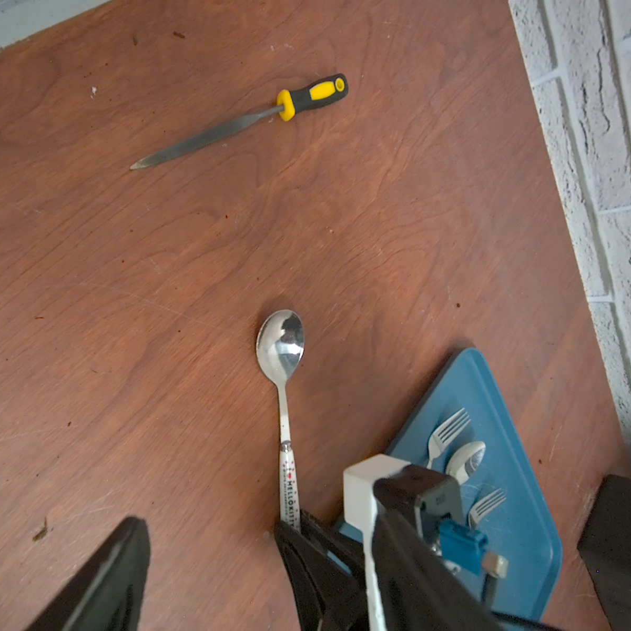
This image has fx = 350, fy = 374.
Please give the horizontal and the vertical move that line up the jaws with the yellow-handled file seen at column 242, row 119. Use millimeters. Positive means right and up.
Answer: -16, +95
How far is the yellow-handled file seen at column 242, row 119 from where the picture was taken? Use millimeters.
Answer: 239
